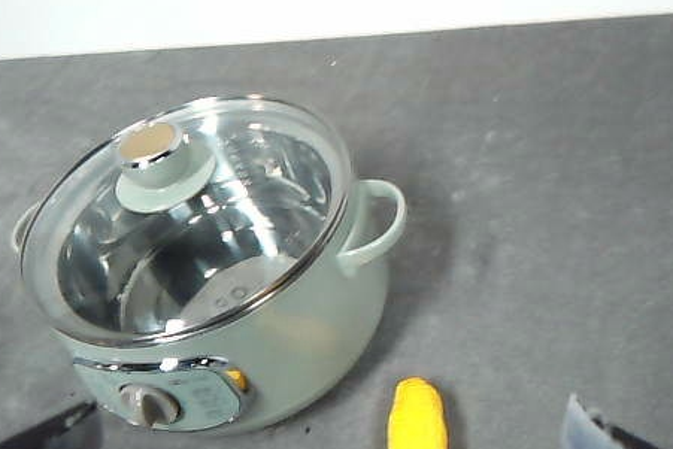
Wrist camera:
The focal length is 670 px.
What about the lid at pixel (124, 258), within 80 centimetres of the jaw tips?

yes

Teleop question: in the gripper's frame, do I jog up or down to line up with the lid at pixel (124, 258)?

down

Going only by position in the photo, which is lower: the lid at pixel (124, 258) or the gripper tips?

the gripper tips

